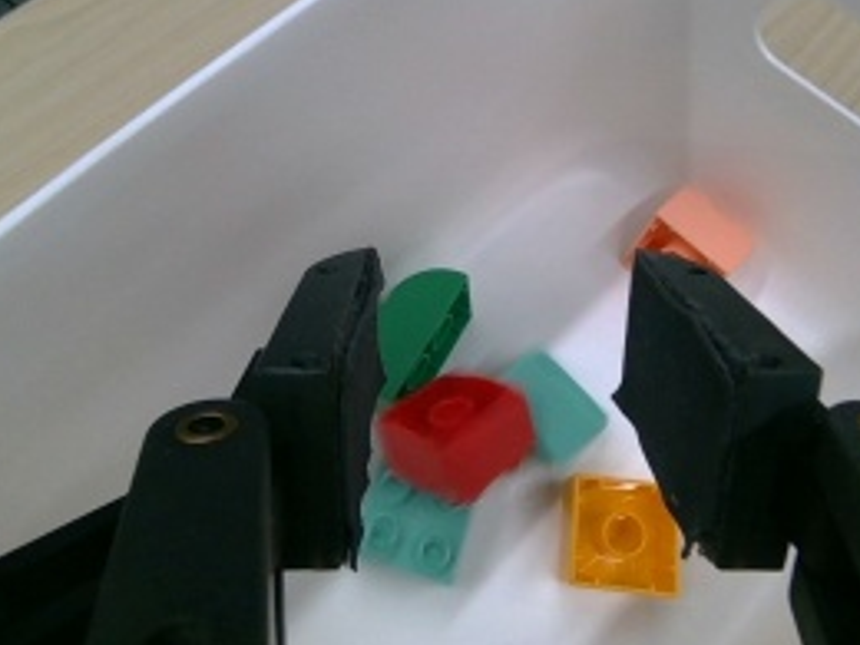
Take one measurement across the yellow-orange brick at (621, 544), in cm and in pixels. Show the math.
Actual size ≈ 3.1 cm
Endpoints: (621, 481), (621, 590)
Apparent size = 590 − 481 = 109 px
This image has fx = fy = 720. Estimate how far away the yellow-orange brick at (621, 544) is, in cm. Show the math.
Depth = focal length × actual size / apparent size = 720 × 3.1 / 109 = 20.5 cm
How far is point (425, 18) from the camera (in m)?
0.160
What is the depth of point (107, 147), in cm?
11.7
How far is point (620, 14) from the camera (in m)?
0.212
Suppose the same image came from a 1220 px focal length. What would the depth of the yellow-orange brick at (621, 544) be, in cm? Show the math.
Depth = focal length × actual size / apparent size = 1220 × 3.1 / 109 = 34.7 cm
